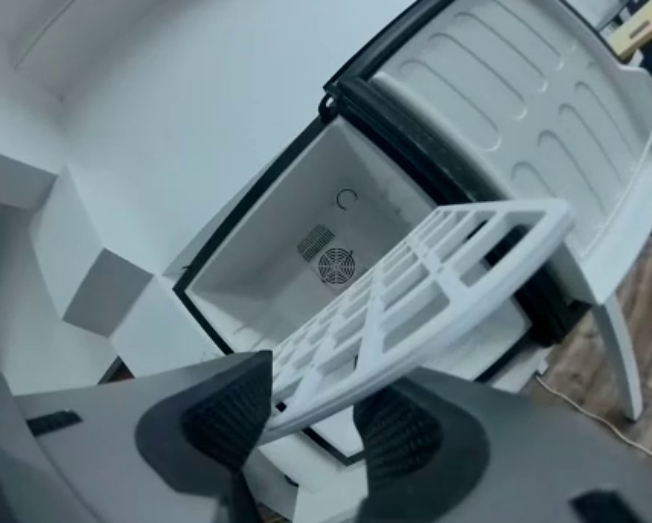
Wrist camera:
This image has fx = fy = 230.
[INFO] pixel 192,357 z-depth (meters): 0.693
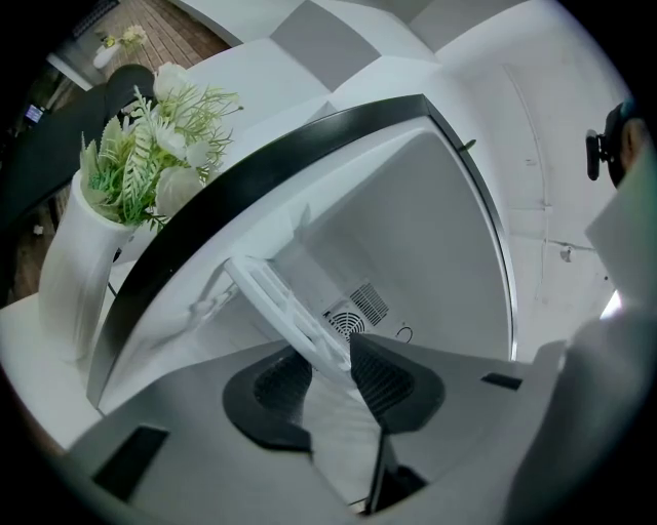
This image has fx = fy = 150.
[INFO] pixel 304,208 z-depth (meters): 0.081
